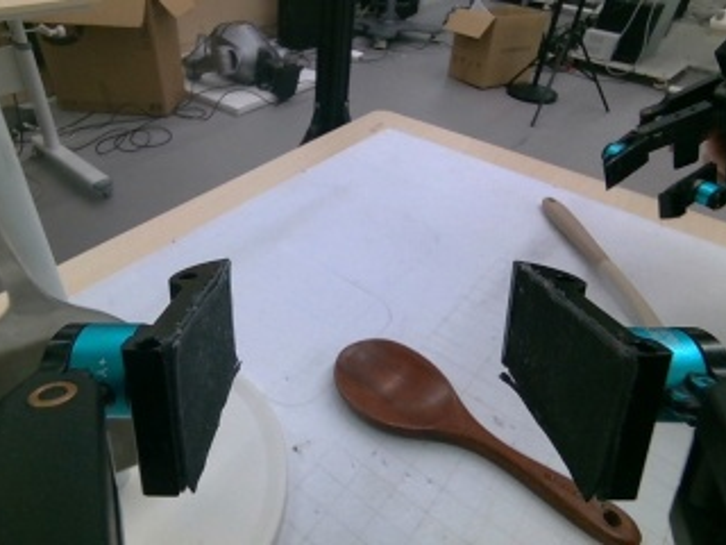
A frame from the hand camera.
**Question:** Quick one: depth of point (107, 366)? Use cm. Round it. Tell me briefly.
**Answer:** 7 cm, roughly.

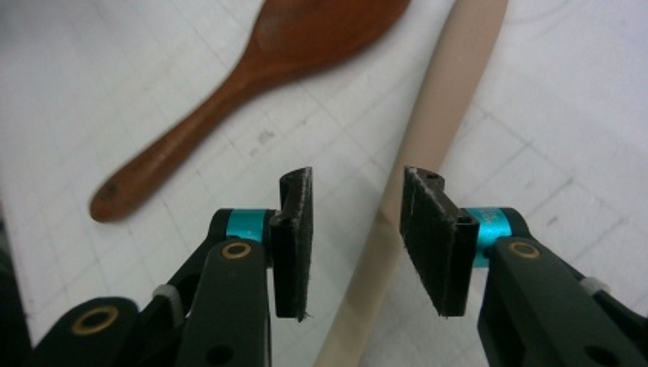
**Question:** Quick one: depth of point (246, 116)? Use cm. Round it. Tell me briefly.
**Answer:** 18 cm, roughly.

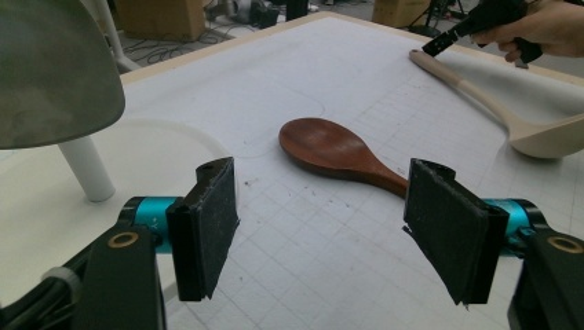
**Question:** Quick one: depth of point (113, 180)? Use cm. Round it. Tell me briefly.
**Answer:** 24 cm, roughly.

